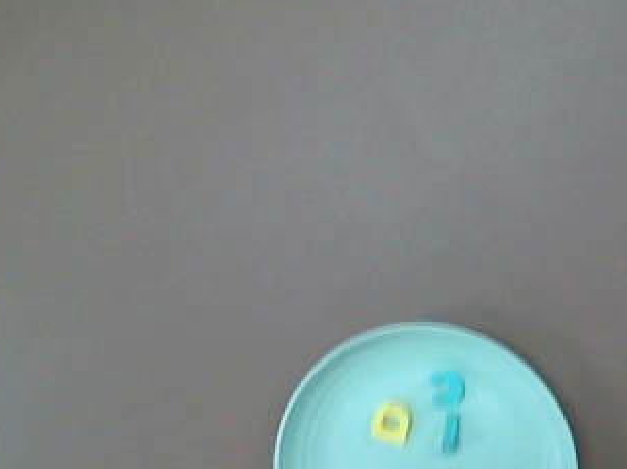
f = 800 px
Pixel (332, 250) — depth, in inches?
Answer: 20.9 in.
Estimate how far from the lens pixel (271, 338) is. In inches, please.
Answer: 21.4 in.
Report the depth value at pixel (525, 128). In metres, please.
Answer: 0.498 m.
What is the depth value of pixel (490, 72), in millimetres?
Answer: 504 mm.
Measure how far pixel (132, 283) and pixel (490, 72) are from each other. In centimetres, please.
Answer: 27.7 cm.
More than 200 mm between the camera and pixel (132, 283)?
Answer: Yes.
